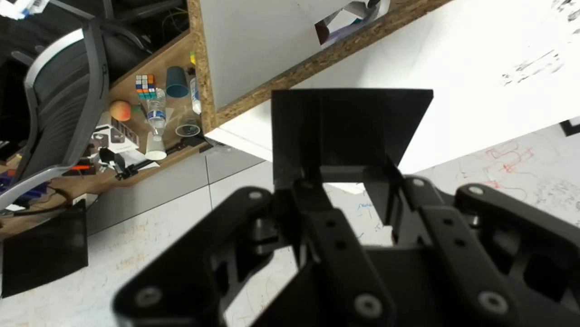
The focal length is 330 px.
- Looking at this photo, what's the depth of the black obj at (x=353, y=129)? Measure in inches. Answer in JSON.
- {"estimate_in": 5.9}
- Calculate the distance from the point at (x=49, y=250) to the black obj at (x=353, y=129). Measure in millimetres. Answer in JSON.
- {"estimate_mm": 2265}
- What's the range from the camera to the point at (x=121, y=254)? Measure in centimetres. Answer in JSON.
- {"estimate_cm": 192.6}
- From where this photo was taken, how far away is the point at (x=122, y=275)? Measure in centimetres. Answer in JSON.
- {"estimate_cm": 188.5}
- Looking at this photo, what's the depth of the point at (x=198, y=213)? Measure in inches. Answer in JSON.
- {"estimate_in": 68.8}
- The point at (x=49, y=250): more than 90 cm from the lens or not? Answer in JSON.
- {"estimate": true}
